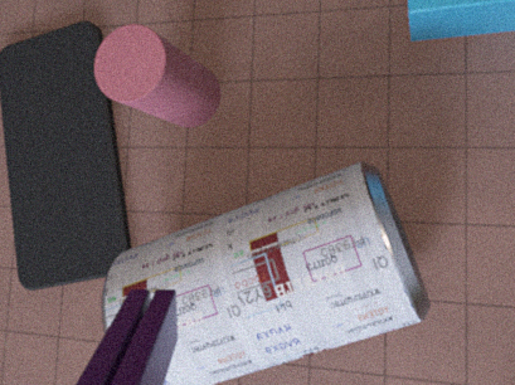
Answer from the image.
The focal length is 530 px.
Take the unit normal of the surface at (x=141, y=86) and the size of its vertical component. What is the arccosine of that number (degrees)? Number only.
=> 0
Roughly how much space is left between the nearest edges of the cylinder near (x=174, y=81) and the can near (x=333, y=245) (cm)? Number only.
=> 5.3
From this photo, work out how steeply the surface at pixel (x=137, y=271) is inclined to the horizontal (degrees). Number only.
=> 38
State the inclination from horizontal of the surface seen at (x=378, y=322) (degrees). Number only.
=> 55
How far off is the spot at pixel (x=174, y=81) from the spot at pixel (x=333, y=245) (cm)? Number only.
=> 9.8
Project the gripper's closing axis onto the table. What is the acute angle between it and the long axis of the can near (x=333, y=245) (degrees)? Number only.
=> 19
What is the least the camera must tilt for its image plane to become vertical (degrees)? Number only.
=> 72
